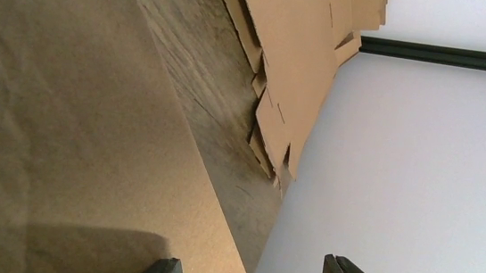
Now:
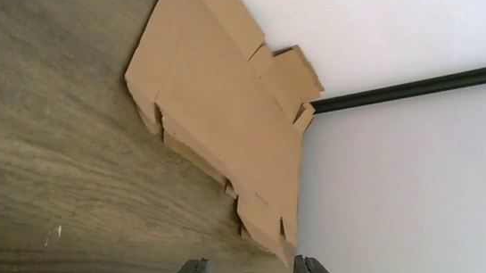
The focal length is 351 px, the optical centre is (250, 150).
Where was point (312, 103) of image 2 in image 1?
[361, 37]
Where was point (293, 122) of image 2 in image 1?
[336, 48]
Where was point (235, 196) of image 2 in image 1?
[259, 95]
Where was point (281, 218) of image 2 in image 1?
[289, 144]
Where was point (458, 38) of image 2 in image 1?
out of view
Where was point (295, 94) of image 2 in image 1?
[352, 14]
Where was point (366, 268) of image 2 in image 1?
[355, 228]
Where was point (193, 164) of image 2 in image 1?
[232, 29]
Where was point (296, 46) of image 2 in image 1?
out of view
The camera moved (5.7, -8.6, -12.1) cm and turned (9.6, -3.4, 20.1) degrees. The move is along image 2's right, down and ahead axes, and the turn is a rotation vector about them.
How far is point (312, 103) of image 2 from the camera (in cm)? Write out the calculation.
Match in image 1: (361, 37)
Lens distortion: small
Without the rotation = (361, 37) rotated by (-9.6, 3.4, -20.1) degrees = (344, 63)
Shift in y = 63 − 103 = -40 px
Pixels from centre = 63 − 150 = -87 px
Depth = (focal length × move down − pixels from centre × move ahead) ÷ shift = (351 × (-8.6) − (-87) × (-12.1)) ÷ (-40) = (-3018.6 − 1052.7) ÷ (-40) = -4071.3 ÷ (-40) = 101.8 cm
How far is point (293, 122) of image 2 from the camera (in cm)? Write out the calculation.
Match in image 1: (336, 48)
Lens distortion: small
Without the rotation = (336, 48) rotated by (-9.6, 3.4, -20.1) degrees = (325, 81)
Shift in y = 81 − 122 = -41 px
Pixels from centre = 81 − 150 = -69 px
Depth = (focal length × move down − pixels from centre × move ahead) ÷ shift = (351 × (-8.6) − (-69) × (-12.1)) ÷ (-41) = (-3018.6 − 834.9) ÷ (-41) = -3853.5 ÷ (-41) = 94.0 cm
